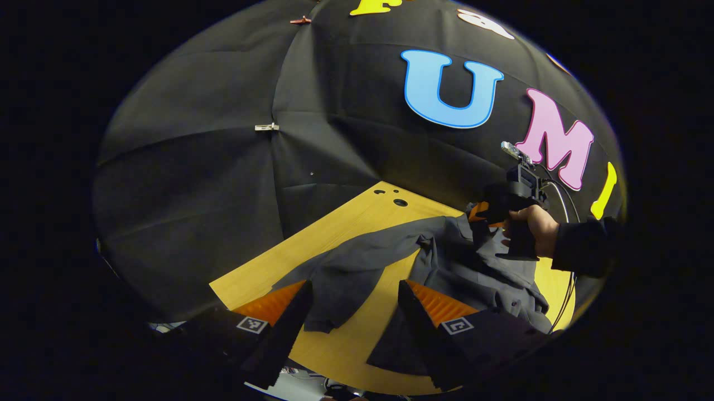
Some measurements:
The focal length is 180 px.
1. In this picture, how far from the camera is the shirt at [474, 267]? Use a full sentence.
The distance from the camera to the shirt at [474, 267] is 36.0 cm.
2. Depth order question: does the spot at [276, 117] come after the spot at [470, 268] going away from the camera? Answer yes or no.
yes
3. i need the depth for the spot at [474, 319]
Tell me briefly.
The depth at the spot at [474, 319] is 6.3 cm.
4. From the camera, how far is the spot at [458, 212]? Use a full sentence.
In camera coordinates, the spot at [458, 212] has a depth of 64.2 cm.
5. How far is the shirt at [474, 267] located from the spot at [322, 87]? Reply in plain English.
Straight-line distance, the shirt at [474, 267] to the spot at [322, 87]: 88.7 cm.
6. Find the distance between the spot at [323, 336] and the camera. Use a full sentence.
From the viewpoint of this photo, the spot at [323, 336] is 19.9 cm away.
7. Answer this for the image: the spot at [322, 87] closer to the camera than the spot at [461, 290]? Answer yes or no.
no
